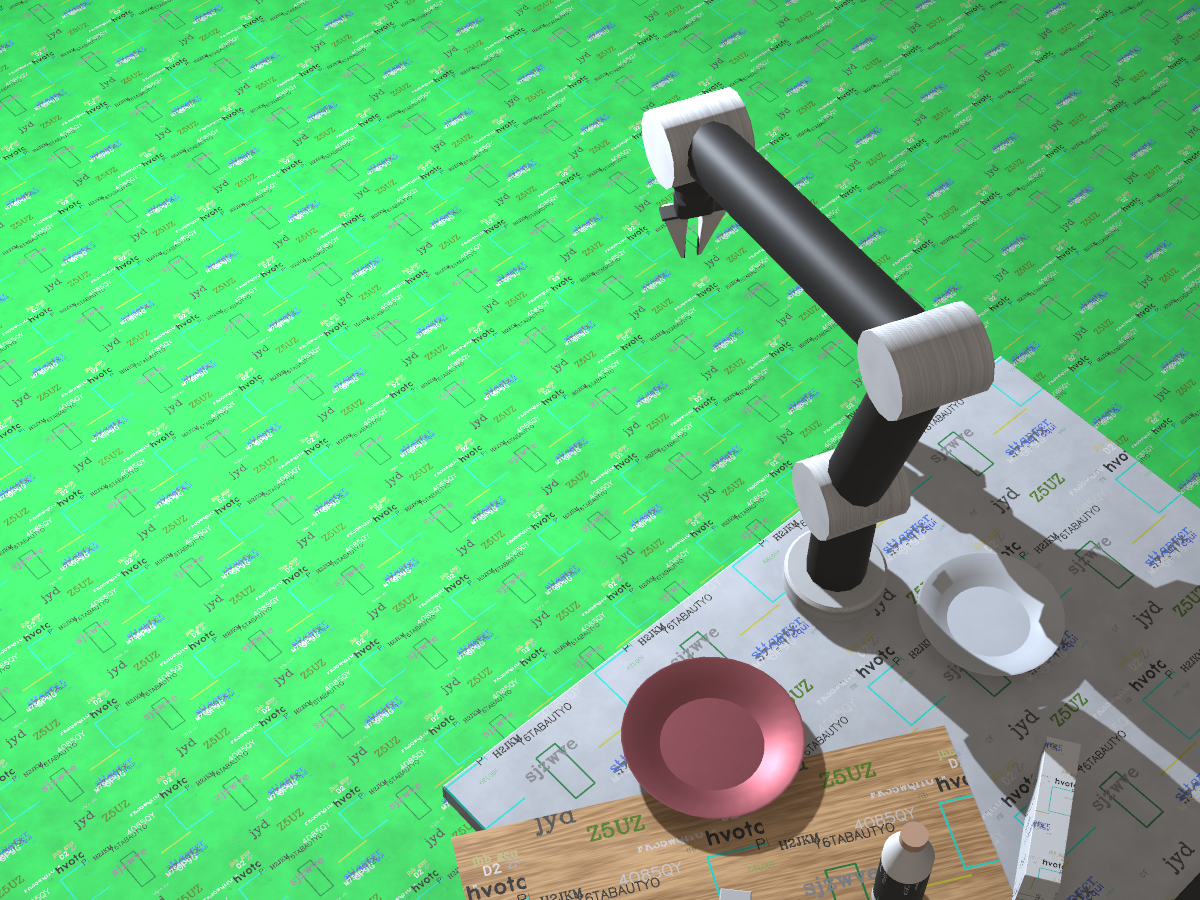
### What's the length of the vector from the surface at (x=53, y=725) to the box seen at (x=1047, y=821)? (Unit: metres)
I'd say 1.79 meters.

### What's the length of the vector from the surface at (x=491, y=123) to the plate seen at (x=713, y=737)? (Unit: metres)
I'd say 2.11 meters.

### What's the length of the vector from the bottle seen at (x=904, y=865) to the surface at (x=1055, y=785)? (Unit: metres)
I'd say 0.21 meters.

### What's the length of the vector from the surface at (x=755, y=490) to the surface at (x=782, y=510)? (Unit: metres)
I'd say 0.06 meters.

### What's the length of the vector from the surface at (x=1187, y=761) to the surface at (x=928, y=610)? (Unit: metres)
I'd say 0.35 meters.

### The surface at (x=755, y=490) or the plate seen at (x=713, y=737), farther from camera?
Farther: the surface at (x=755, y=490)

